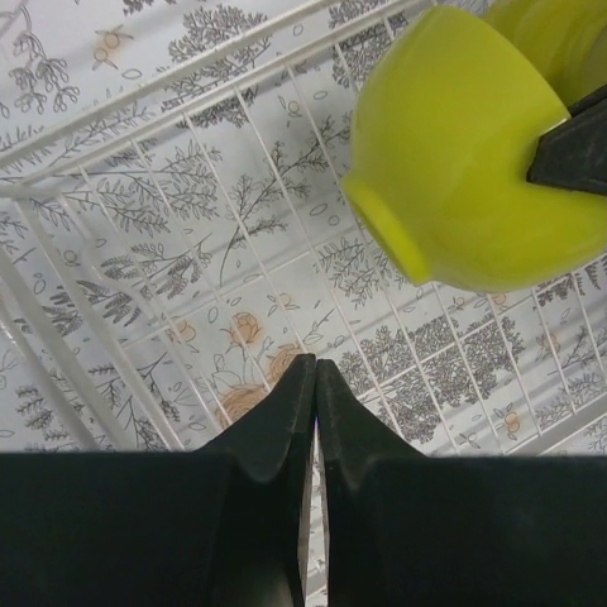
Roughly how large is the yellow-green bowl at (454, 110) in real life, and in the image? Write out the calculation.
Real size ≈ 9.5 cm
Opposite edges: (386, 53), (545, 279)
Apparent size = √((545 - 386)² + (279 - 53)²) = 276 px
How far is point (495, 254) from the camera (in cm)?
16.1
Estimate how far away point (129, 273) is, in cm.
27.5
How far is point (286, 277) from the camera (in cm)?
29.5
